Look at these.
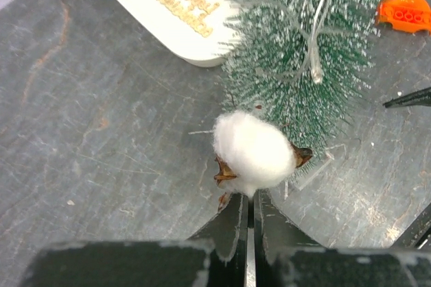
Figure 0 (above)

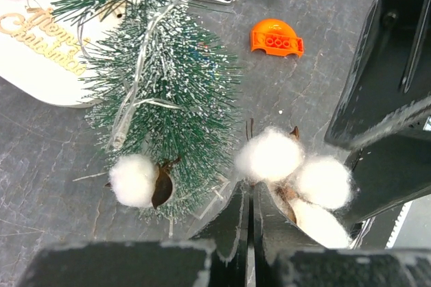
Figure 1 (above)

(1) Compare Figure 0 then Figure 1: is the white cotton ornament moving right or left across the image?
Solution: left
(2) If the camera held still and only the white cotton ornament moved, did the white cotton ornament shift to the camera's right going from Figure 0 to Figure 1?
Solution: no
